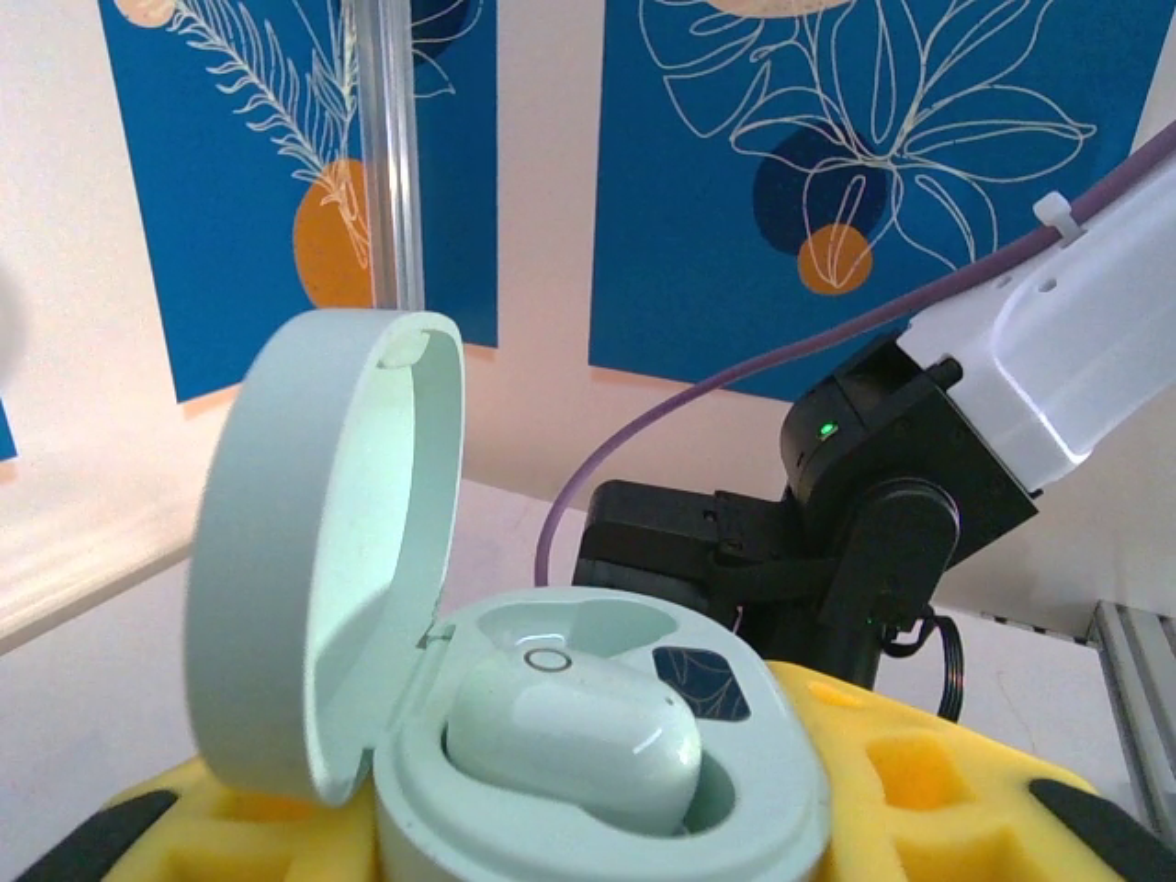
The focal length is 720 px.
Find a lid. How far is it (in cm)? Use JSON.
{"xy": [291, 542], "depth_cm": 5.7}
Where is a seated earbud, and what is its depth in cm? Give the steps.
Position in the image: (581, 730)
Edges: (457, 691), (698, 771)
Size in the image = sqrt((698 - 457)^2 + (771 - 691)^2) = 254 px
Physical size ≈ 2.4 cm
Depth = focal length * physical size / size in the image = 720 * 2.4 / 254 = 6.8 cm
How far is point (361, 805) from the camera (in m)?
0.068
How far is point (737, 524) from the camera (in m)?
0.273
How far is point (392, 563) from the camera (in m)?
0.111
